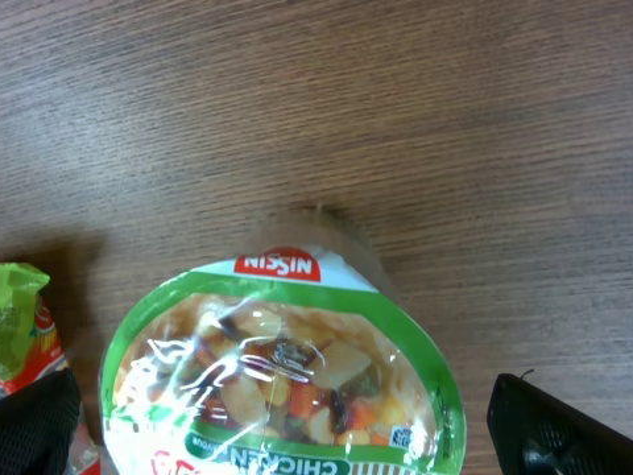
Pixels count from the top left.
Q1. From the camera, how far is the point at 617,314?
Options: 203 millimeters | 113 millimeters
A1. 203 millimeters

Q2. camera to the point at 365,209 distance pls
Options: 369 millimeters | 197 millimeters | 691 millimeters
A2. 197 millimeters

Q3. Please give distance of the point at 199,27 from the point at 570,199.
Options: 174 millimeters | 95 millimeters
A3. 174 millimeters

